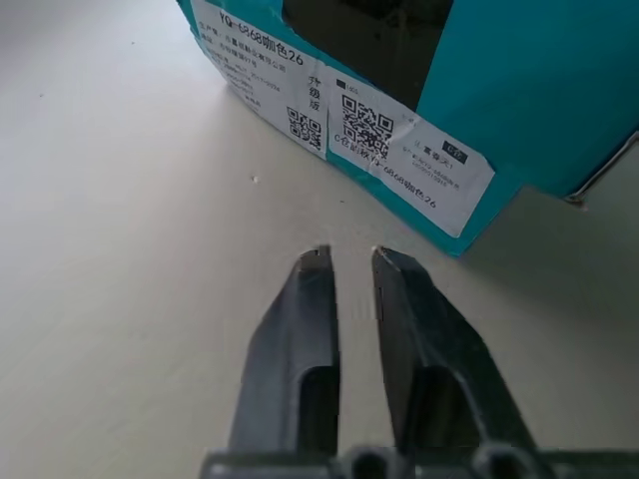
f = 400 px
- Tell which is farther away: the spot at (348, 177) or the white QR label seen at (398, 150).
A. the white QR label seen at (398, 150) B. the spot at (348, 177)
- B. the spot at (348, 177)
